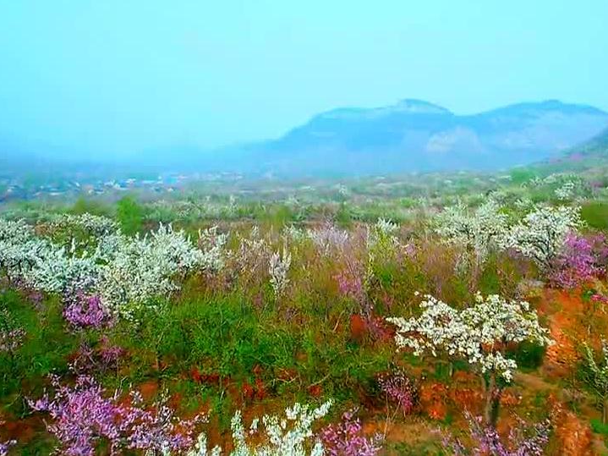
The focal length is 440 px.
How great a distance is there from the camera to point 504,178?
55.9m

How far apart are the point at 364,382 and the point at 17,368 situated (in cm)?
597

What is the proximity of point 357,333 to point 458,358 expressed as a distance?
1967 millimetres

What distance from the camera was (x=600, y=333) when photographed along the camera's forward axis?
27.7ft

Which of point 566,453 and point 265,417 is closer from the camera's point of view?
point 265,417

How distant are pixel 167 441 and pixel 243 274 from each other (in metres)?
4.63

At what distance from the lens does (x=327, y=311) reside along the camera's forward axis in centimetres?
869

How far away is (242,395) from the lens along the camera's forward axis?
24.8 feet

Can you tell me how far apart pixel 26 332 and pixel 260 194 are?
3624 cm

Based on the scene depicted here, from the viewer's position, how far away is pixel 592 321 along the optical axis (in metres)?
8.94

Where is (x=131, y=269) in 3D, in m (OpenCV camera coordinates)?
(-3.34, 0.80, 8.65)

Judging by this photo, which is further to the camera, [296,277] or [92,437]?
[296,277]

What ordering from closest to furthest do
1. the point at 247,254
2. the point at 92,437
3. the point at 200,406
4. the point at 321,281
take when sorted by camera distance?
1. the point at 92,437
2. the point at 200,406
3. the point at 321,281
4. the point at 247,254

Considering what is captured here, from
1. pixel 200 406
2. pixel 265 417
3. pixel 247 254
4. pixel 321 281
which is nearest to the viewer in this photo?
pixel 265 417

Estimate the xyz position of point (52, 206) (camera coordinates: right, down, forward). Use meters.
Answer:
(-15.97, -1.39, 28.43)

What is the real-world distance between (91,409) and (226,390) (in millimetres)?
2291

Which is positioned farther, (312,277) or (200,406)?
(312,277)

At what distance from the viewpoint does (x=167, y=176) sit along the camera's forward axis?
44498mm

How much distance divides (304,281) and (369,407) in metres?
2.95

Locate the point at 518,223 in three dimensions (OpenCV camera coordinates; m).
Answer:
(6.35, -0.12, 12.86)

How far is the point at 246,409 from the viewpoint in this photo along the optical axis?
7.43 meters

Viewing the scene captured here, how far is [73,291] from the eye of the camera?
897 cm

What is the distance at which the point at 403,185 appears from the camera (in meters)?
56.4
